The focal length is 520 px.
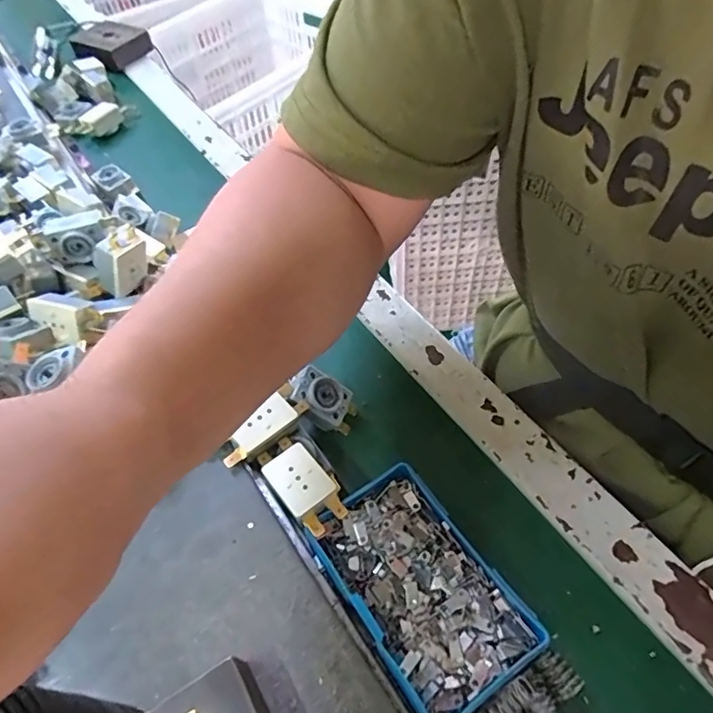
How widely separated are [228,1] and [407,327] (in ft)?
3.667

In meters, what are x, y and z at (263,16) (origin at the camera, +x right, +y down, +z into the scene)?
(-0.216, -0.784, 1.222)

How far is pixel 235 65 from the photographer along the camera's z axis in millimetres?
1232

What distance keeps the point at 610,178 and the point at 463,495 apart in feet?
0.662

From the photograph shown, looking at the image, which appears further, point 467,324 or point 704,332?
point 467,324

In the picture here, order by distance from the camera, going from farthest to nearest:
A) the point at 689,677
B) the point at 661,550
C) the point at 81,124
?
the point at 81,124, the point at 661,550, the point at 689,677

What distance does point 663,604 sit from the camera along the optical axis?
27.1cm

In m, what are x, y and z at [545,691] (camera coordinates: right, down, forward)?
(0.090, 0.160, 0.247)

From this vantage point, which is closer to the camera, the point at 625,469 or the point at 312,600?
the point at 312,600

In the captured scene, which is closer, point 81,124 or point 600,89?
point 600,89

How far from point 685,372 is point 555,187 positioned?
0.110 meters

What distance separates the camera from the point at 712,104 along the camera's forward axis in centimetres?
18.5

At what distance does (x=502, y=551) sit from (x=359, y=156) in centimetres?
23.2

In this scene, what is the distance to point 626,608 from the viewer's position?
0.902 ft

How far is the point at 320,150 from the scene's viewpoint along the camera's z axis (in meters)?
0.256

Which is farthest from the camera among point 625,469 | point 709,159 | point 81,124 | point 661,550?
point 81,124

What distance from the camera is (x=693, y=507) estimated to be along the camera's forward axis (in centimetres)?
30.0

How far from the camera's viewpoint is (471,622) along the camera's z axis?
26.4 cm

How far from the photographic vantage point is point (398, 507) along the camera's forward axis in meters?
0.295

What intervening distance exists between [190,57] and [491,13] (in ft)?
3.731

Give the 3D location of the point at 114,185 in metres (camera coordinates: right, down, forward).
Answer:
(-0.230, -0.161, 0.495)

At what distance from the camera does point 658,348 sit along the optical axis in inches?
10.39

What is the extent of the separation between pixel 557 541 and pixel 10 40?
115.9cm
